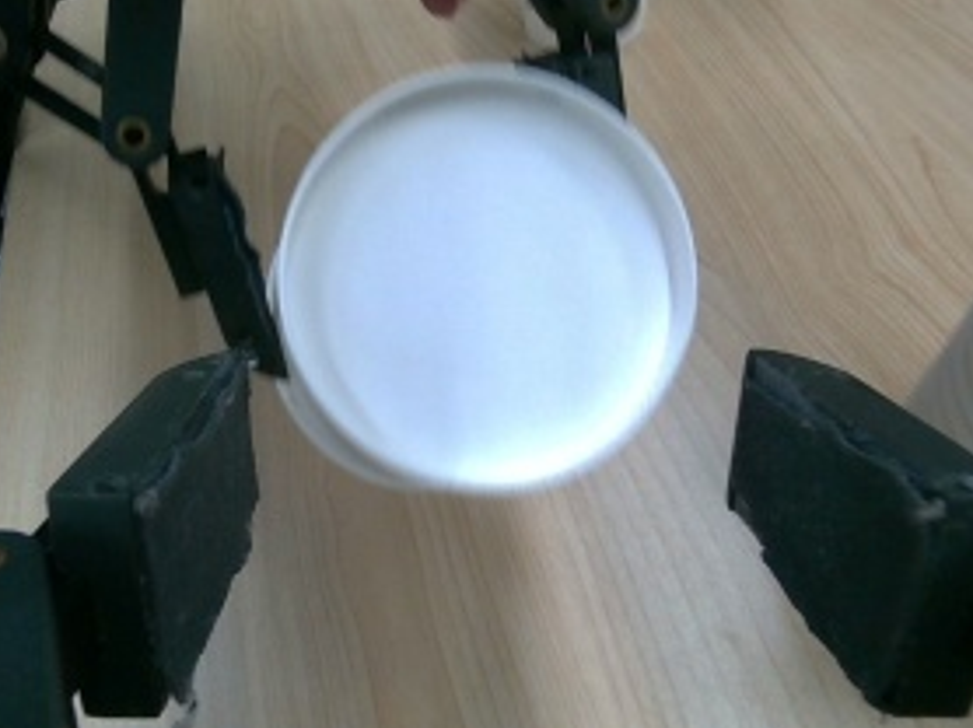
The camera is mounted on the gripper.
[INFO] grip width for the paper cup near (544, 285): 73 mm
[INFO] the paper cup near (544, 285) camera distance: 132 mm
